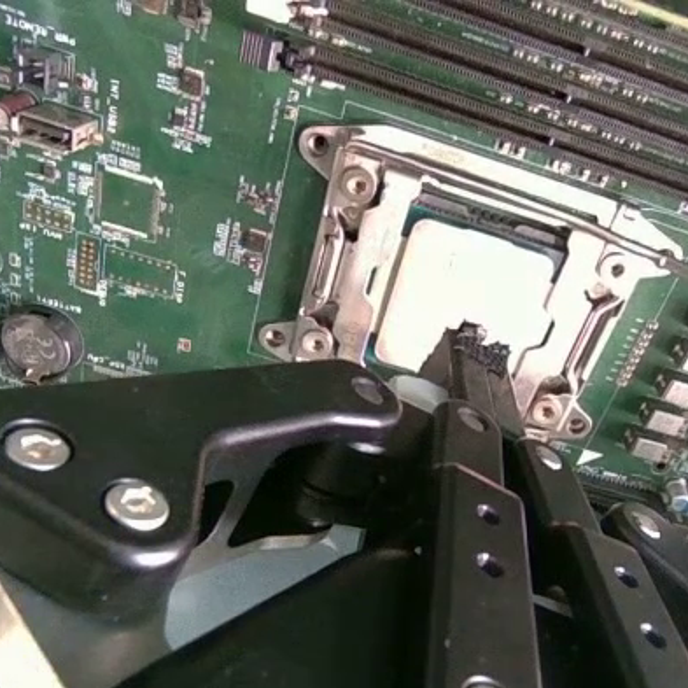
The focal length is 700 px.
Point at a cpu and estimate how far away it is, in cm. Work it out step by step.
Position in the image: (450, 279)
Endpoints: (393, 285), (547, 332)
Size in pixels = sqrt((547 - 393)^2 + (332 - 285)^2) = 161 px
Physical size ≈ 4.4 cm
Distance = focal length * physical size / size in pixels = 700 * 4.4 / 161 = 19.1 cm
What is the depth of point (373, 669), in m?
0.07
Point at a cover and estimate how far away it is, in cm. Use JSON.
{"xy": [352, 265], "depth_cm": 18.1}
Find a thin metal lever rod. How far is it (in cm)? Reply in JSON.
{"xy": [566, 221], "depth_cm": 17.6}
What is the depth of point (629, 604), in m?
0.09
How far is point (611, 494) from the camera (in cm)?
22.7
